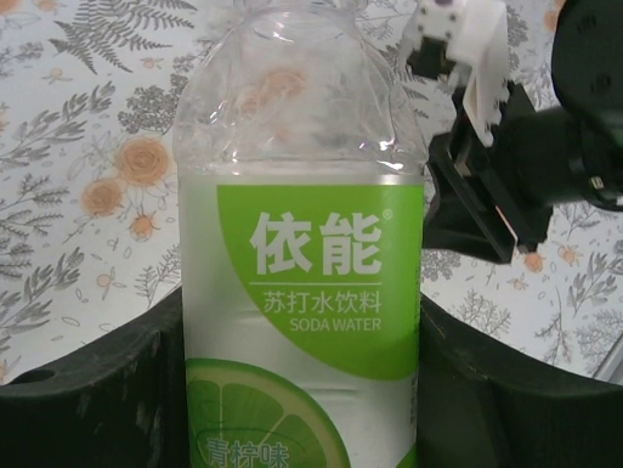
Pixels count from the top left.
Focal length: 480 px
<question>So how far away from us is the spot at pixel [278, 120] in this picture?
1: 9.7 inches 2: 3.8 inches 3: 15.6 inches 4: 6.1 inches</question>
<answer>2: 3.8 inches</answer>
<question>Compute the depth of the spot at pixel [16, 300] in camera coordinates.
1: 6.2 inches 2: 3.0 inches 3: 1.5 inches 4: 12.7 inches</question>
<answer>4: 12.7 inches</answer>
<question>i need the depth for the spot at pixel [260, 252]
1: 1.8 inches 2: 7.4 inches 3: 3.7 inches</question>
<answer>3: 3.7 inches</answer>
<question>Length of the straight line joining the spot at pixel [401, 326] and the spot at pixel [278, 120]?
1: 1.9 inches 2: 1.3 inches 3: 3.0 inches</question>
<answer>1: 1.9 inches</answer>
